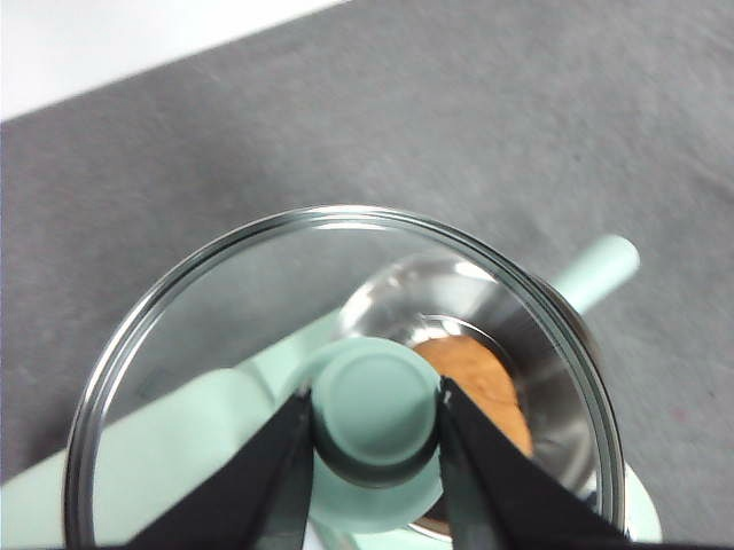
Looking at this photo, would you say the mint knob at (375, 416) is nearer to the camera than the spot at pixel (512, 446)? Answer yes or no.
no

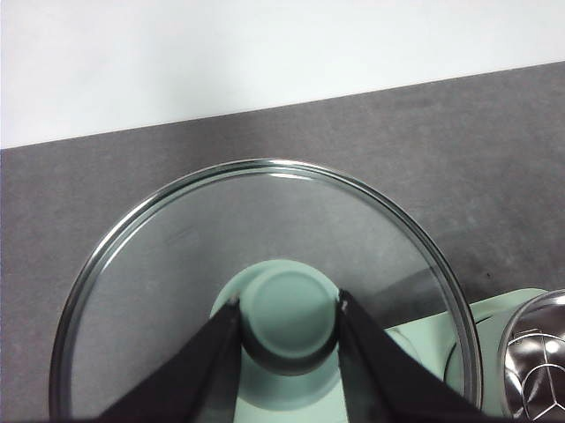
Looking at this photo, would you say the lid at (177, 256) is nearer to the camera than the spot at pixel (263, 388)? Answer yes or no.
no

